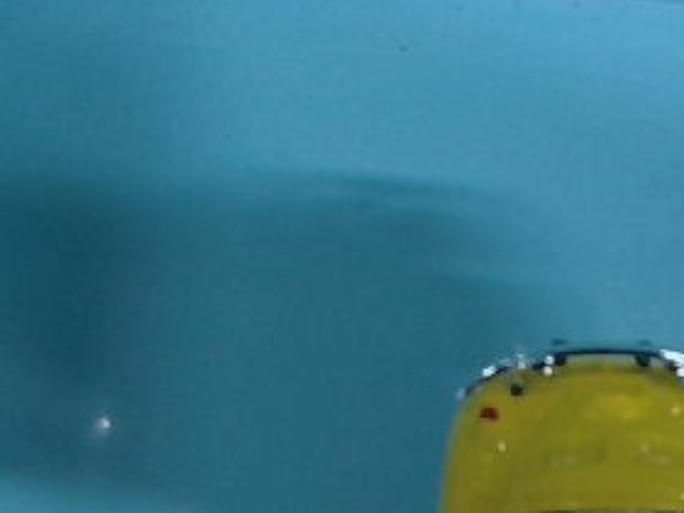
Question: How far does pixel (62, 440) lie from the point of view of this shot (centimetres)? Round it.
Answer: 23 cm.

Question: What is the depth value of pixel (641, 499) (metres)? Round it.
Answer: 0.11 m.

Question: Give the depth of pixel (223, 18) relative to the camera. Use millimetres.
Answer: 215 mm.

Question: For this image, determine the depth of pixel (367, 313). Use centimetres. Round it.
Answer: 21 cm.

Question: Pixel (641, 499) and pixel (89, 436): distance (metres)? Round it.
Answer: 0.14 m.

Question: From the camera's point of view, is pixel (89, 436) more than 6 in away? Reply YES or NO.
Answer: YES.

